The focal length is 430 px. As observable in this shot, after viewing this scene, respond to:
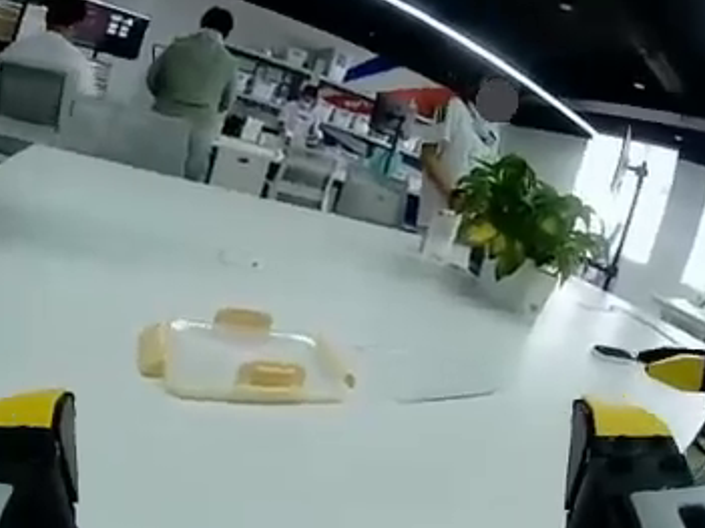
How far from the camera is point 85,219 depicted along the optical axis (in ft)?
1.852

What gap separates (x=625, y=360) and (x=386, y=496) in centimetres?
77.8

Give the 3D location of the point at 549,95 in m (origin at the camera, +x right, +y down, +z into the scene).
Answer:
(2.771, -2.227, 5.097)

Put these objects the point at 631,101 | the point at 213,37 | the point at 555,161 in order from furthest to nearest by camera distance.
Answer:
the point at 555,161, the point at 631,101, the point at 213,37

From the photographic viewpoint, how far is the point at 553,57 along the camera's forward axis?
13.293 ft

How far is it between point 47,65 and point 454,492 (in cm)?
198.2

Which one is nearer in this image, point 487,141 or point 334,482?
point 334,482

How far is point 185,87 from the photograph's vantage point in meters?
2.217

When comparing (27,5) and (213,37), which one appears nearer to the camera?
(213,37)

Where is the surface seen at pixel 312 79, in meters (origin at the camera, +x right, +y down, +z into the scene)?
(-0.555, -2.594, 5.589)

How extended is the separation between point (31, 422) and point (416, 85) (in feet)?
21.869

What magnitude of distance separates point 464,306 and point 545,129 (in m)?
6.129

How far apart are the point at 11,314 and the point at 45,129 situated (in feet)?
5.361

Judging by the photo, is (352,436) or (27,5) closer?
(352,436)

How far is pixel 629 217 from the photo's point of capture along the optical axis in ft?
6.988

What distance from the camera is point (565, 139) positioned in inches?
224.59

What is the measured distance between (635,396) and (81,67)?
2.113m

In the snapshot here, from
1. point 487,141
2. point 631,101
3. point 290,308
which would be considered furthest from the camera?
point 631,101

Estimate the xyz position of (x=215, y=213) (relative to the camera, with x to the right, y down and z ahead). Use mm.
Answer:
(-298, -105, 891)

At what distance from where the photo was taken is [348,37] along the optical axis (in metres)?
5.647

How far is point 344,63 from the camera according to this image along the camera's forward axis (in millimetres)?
5795

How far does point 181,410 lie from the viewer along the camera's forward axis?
29.5 centimetres

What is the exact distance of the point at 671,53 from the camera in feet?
8.634
